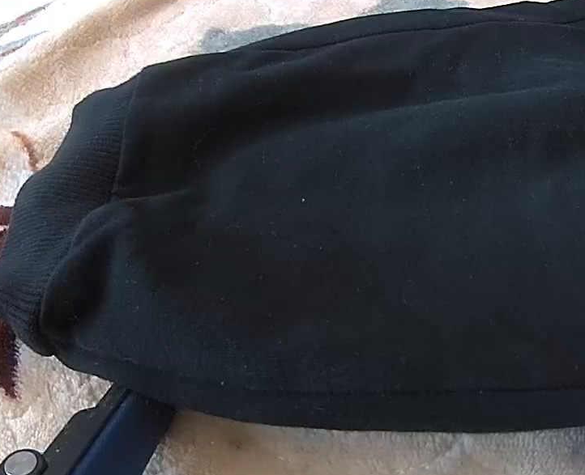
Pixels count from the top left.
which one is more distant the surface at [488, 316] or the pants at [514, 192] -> pants at [514, 192]
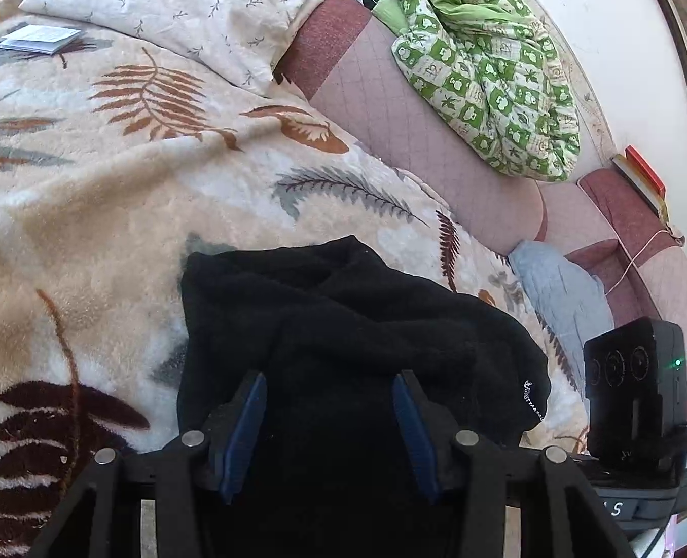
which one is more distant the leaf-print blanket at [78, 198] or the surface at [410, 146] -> surface at [410, 146]
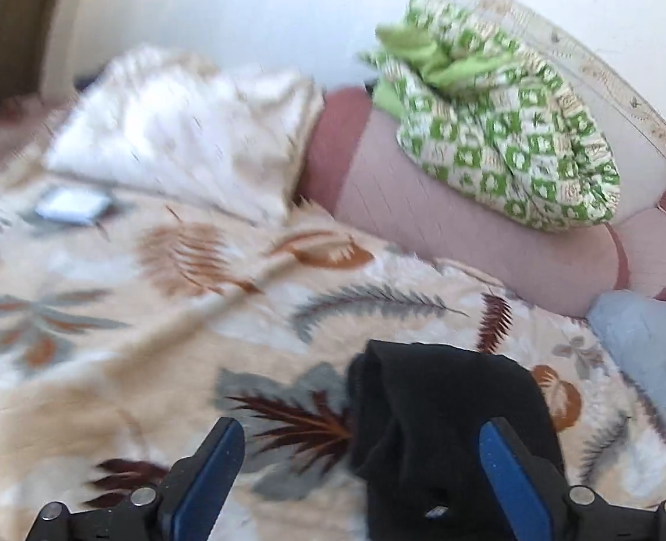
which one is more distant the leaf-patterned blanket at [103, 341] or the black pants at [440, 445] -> leaf-patterned blanket
